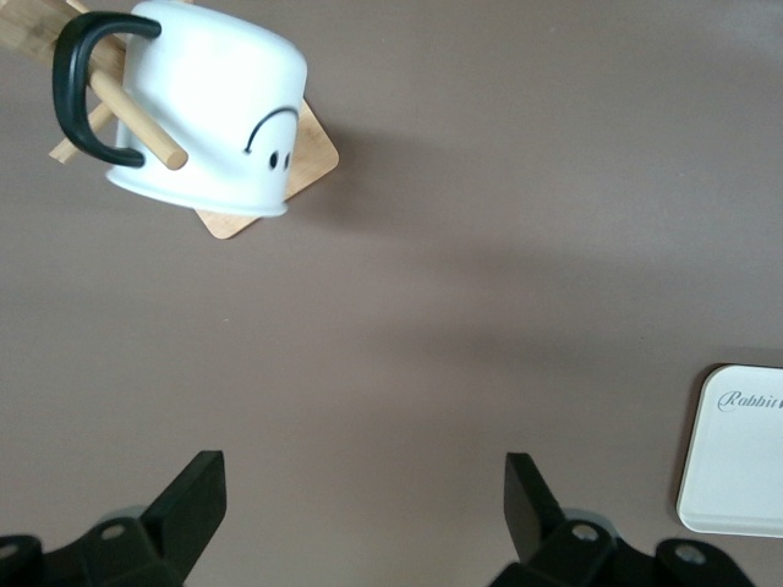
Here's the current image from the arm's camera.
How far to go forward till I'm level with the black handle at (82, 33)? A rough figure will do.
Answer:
About 4 cm
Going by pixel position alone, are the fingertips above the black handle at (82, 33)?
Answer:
No
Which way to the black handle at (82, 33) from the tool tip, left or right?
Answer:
Left
